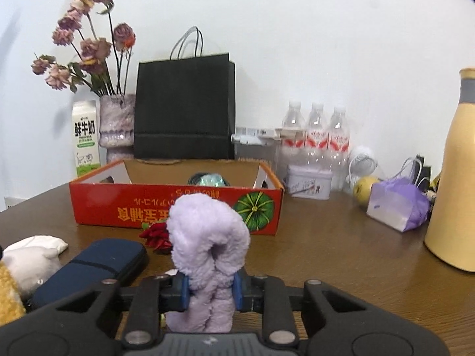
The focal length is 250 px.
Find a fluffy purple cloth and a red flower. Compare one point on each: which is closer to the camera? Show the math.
Fluffy purple cloth: pixel (209, 236), depth ≈ 10.5 cm
Red flower: pixel (156, 233), depth ≈ 27.8 cm
Compare the depths: 10.5 < 27.8
Closer: fluffy purple cloth
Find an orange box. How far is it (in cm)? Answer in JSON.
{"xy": [127, 193], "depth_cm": 33.8}
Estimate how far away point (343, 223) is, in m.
0.392
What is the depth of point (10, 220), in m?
0.372
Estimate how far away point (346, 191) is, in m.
0.589
